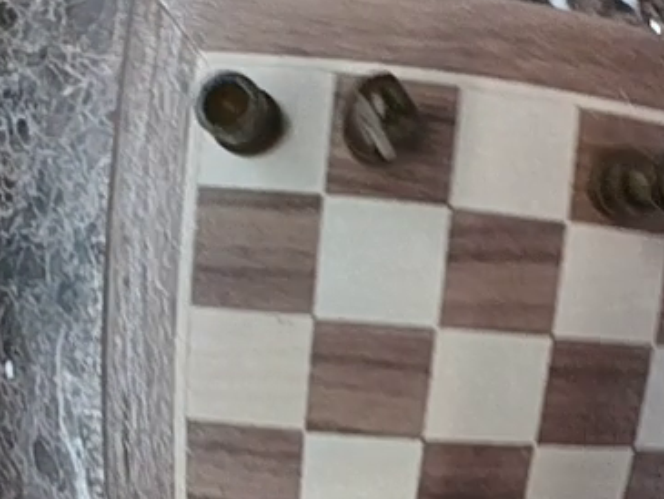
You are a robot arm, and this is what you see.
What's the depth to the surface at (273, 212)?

15.0 cm

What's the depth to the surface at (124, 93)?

14.8 cm

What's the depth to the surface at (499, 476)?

15.4 cm

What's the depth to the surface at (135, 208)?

15.0 cm

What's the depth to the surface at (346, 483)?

15.4 cm

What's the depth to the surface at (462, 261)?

15.0 cm

